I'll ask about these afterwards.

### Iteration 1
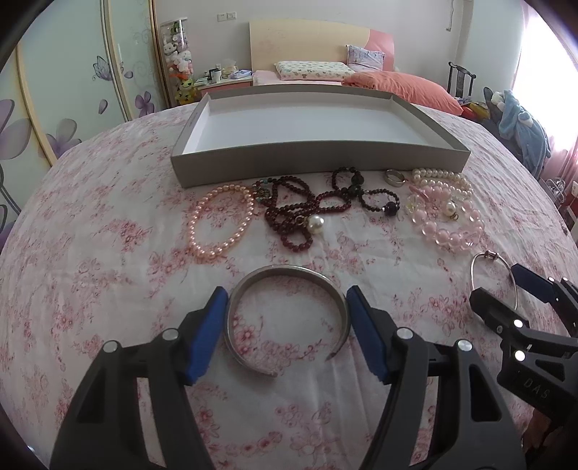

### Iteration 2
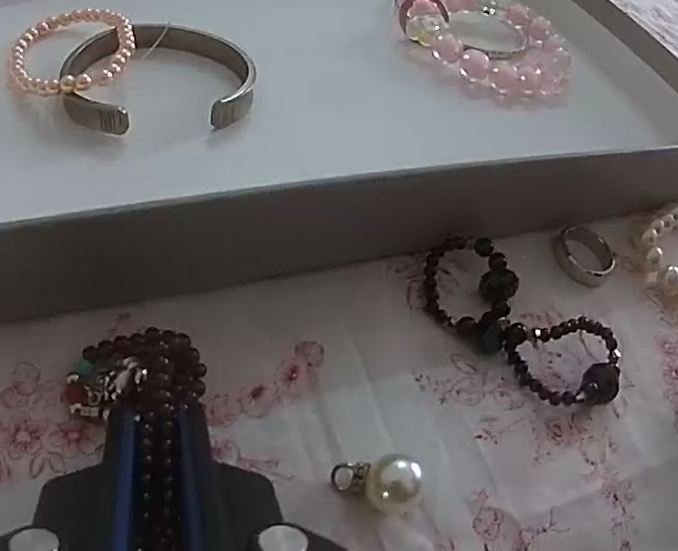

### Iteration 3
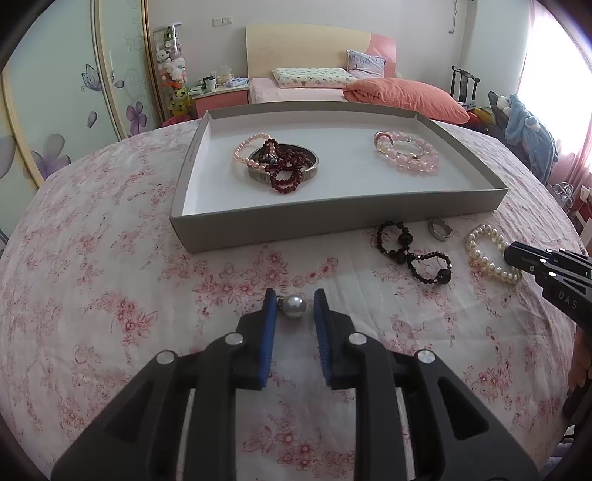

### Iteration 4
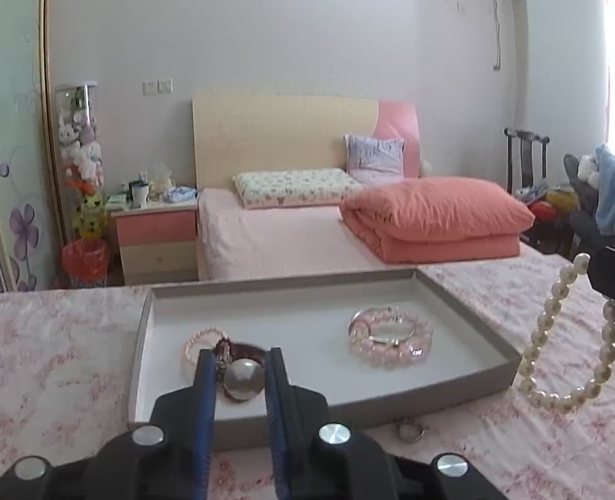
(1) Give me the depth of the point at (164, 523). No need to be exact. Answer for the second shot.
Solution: That's 11 cm.
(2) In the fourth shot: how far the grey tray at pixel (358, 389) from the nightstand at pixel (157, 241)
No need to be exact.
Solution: Close to 184 cm.
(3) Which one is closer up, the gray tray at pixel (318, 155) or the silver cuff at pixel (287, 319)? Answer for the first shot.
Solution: The silver cuff, by the look of it.
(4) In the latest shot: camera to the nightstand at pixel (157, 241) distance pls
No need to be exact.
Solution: It's about 194 cm away.
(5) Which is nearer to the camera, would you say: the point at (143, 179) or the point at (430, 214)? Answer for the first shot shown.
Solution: The point at (430, 214) is nearer.
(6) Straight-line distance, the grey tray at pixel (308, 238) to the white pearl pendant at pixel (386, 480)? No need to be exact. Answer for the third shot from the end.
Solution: They're about 6 cm apart.
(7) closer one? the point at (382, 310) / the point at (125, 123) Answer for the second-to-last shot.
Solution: The point at (382, 310), it seems.
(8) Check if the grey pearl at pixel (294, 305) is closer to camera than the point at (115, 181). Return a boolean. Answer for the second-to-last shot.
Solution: true
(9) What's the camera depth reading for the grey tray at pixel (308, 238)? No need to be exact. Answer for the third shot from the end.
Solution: 15 cm or so.
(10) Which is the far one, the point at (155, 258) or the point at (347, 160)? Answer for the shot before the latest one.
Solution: The more distant is the point at (347, 160).
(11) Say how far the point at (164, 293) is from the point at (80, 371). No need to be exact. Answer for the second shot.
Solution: My estimate is 3 cm.
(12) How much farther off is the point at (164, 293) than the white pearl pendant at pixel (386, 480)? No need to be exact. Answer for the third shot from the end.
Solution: About 2 cm.
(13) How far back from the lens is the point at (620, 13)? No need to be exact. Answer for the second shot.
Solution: The depth is 28 cm.
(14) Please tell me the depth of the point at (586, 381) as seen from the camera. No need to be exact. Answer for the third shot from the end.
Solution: Maybe 15 cm.
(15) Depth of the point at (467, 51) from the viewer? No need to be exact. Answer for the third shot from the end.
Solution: Roughly 24 cm from the viewpoint.
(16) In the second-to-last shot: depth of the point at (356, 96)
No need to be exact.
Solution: 118 cm.
